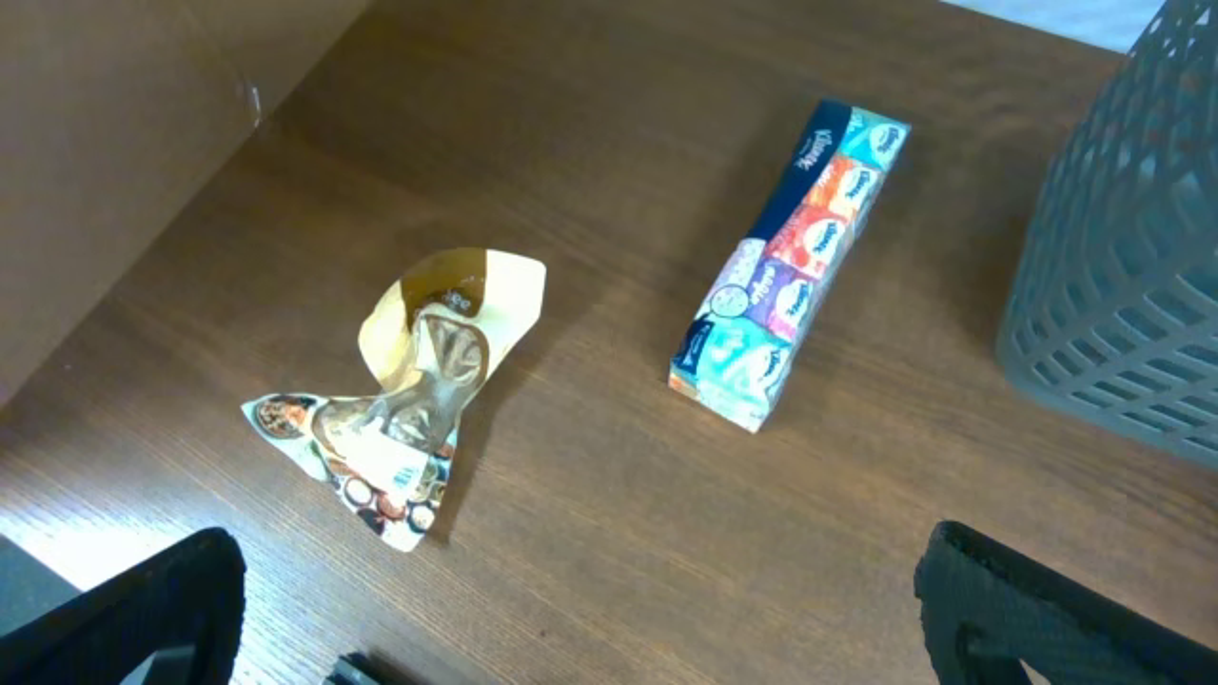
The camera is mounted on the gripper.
Q: Which edge of the image, left or right, should be trimmed inward to remove the wrapper at <453, 314> while keeping the colourful tissue pack at <733, 360>?
A: left
Q: Looking through the back of a transparency of this image, is the colourful tissue pack at <733, 360> on the left or right of the wrapper at <453, 314>?
A: left
